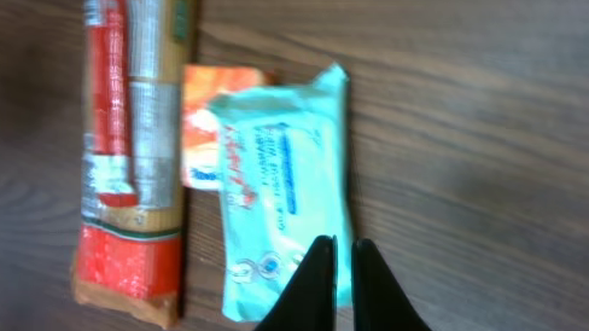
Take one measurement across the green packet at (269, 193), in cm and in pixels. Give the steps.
Real size ≈ 6.9 cm
Opposite edges: (220, 197), (344, 189)
Apparent size = √((344 - 220)² + (197 - 189)²) = 124 px
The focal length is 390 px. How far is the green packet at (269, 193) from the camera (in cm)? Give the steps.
Depth = focal length · real size / apparent size = 390 · 6.9 / 124 = 21.7 cm
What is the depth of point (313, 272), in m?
0.073
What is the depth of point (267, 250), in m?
0.210
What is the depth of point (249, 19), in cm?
25.4
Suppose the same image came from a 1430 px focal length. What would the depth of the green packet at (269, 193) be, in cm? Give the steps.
Depth = focal length · real size / apparent size = 1430 · 6.9 / 124 = 79.6 cm
